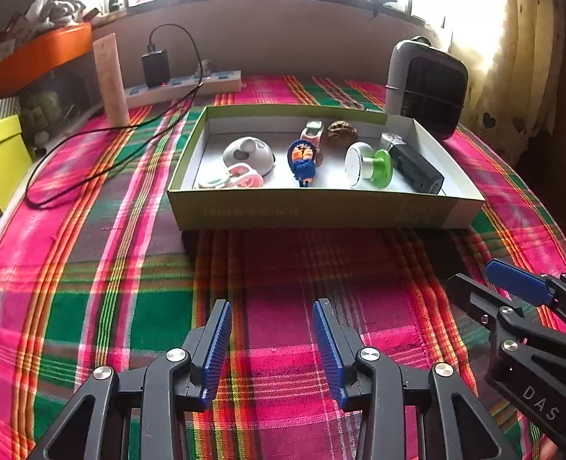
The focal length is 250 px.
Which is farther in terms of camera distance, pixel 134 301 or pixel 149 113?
pixel 149 113

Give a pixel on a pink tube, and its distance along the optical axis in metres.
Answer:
(111, 81), 0.241 metres

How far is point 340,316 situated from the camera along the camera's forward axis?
132 mm

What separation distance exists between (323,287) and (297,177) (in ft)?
0.294

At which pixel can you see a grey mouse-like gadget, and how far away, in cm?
[249,154], 19.8 cm

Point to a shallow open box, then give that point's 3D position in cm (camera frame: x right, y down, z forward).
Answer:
[313, 211], at (1.9, -1.2, 15.7)

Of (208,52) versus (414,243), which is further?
(208,52)

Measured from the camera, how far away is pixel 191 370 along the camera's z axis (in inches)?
2.72

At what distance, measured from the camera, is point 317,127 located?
232 millimetres

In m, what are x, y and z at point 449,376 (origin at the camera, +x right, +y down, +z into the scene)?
(0.055, 0.046, 0.059)

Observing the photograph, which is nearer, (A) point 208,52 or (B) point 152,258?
(B) point 152,258

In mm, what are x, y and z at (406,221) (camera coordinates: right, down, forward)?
(91, -7, 171)

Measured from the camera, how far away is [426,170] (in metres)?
0.194

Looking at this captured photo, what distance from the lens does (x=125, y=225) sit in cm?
16.8

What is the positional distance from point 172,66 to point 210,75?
0.530 feet

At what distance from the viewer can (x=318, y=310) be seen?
0.354ft

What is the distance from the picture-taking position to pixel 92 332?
111mm

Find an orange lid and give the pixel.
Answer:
(36, 58)

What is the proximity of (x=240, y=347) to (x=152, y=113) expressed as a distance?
0.366 meters

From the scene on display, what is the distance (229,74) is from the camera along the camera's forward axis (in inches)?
15.13

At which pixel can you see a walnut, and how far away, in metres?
(341, 132), 0.231 metres

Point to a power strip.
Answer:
[183,87]

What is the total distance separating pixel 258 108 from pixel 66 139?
0.342 metres
